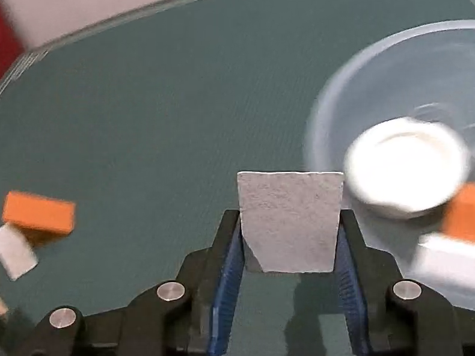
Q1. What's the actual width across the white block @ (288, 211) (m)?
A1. 0.031 meters

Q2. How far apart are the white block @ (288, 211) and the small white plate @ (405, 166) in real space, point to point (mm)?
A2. 106 millimeters

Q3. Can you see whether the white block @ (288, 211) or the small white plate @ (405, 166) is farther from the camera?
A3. the small white plate

